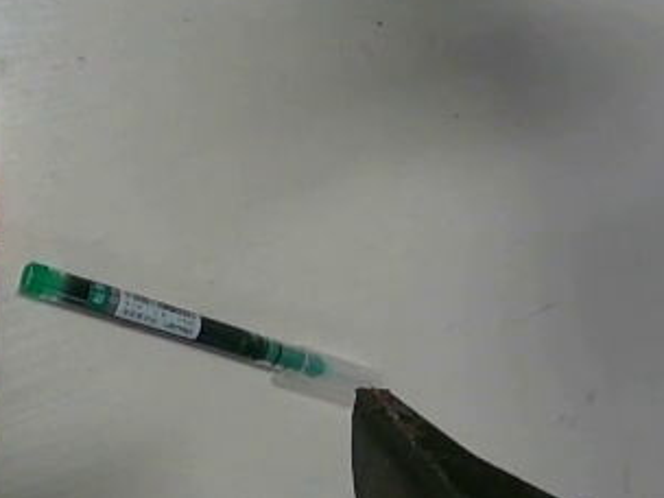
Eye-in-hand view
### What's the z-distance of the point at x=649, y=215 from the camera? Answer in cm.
44.3 cm

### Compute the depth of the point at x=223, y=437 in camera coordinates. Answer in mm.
285 mm

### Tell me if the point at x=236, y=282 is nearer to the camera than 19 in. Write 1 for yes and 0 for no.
1

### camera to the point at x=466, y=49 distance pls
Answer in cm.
36.4 cm

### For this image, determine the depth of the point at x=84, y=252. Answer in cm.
25.5 cm

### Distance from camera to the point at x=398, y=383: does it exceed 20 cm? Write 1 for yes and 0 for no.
1

